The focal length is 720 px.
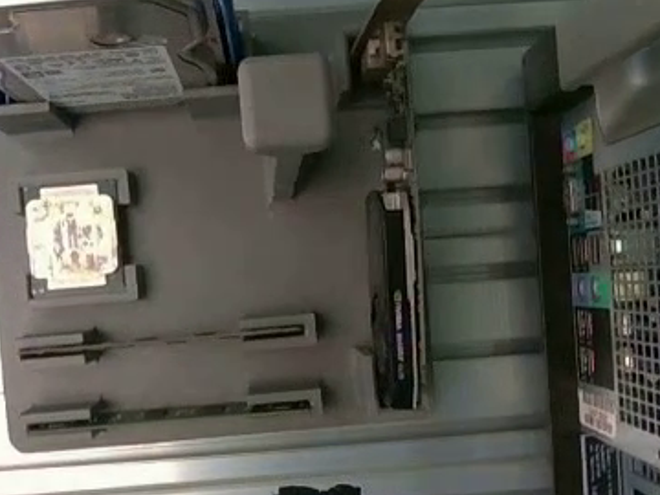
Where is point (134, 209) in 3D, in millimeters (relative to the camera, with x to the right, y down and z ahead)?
(-98, -19, 357)

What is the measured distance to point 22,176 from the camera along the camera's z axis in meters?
0.345

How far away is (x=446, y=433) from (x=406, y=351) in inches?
3.95

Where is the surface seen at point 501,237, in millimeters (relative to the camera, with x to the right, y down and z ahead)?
(88, -5, 381)

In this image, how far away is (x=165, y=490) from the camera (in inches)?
14.23

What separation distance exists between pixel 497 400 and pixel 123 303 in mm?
197

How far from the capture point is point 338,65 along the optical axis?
338mm

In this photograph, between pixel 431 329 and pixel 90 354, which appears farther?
pixel 431 329

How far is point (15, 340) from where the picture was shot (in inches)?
12.97

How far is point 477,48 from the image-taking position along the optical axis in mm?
385

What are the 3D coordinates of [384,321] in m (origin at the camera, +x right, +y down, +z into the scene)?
(0.022, 0.031, 0.305)

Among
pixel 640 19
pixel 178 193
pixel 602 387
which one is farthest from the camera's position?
pixel 178 193

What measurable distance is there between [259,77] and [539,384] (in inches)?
9.16

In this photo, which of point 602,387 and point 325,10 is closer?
point 602,387

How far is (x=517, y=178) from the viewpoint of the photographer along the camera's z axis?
383 millimetres

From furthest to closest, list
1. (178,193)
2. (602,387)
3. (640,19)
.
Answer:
(178,193) → (602,387) → (640,19)

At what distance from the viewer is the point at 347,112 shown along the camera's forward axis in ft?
1.203

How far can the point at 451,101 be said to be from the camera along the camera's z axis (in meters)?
0.382

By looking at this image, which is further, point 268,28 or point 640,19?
point 268,28

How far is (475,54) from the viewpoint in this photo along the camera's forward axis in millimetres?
384

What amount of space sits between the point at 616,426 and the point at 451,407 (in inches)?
3.20

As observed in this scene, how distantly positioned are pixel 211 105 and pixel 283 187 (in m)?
0.057

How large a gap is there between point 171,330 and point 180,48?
0.474 feet
